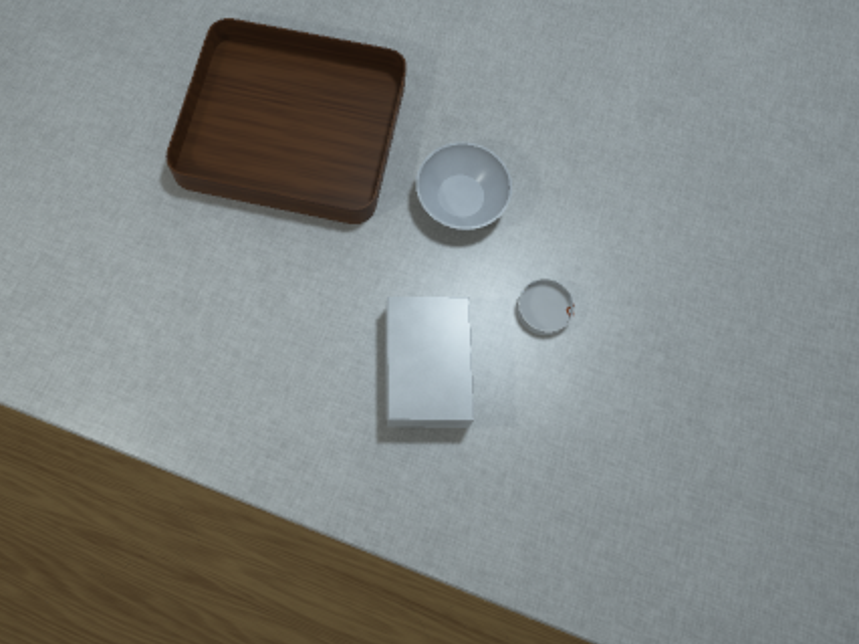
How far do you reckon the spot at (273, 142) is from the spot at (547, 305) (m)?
0.314
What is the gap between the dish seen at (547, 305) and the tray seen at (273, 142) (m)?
0.160
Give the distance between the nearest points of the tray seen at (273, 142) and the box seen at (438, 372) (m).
0.090
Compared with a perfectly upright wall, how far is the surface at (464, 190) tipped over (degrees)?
90
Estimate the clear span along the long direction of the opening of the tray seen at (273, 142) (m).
0.202
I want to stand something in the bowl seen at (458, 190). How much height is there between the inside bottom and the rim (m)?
0.024
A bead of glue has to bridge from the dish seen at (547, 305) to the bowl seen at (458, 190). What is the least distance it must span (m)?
0.066
